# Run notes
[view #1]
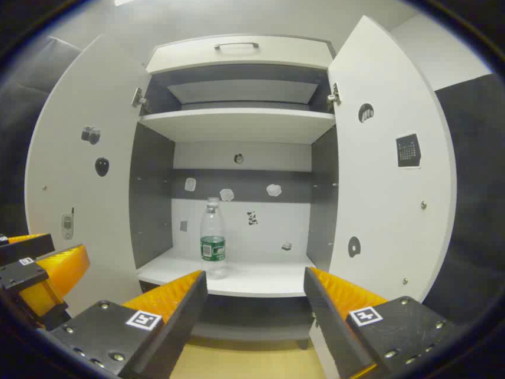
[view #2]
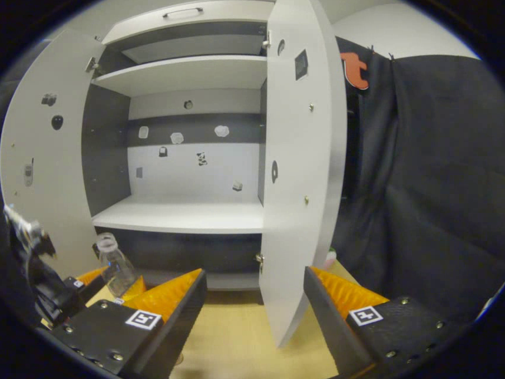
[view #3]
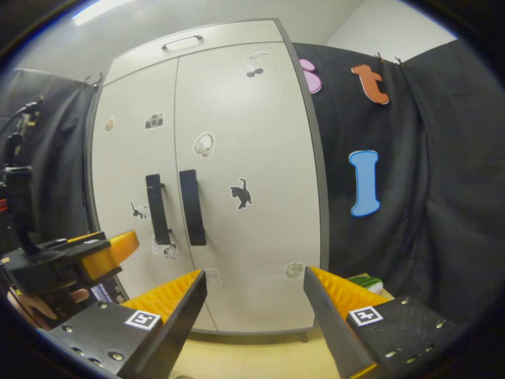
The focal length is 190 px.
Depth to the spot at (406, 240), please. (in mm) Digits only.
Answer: 702
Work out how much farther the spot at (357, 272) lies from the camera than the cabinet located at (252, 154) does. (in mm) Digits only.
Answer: 421
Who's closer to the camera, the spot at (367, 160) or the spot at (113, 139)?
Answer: spot at (113, 139)
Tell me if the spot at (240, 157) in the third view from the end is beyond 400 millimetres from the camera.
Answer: yes
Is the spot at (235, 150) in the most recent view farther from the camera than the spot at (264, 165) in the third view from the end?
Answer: no
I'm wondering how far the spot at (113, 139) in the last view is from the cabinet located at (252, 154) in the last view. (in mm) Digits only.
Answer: 326
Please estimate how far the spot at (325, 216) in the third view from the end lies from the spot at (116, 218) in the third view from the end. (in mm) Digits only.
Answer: 519
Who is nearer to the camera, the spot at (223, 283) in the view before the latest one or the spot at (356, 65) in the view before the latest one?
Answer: spot at (223, 283) in the view before the latest one
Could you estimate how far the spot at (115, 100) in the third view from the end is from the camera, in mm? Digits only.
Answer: 266
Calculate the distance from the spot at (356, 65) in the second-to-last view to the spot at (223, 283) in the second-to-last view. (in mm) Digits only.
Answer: 1238
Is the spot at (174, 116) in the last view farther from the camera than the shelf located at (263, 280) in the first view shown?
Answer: no
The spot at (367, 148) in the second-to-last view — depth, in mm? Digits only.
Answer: 789
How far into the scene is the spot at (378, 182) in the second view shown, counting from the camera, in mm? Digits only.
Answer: 855
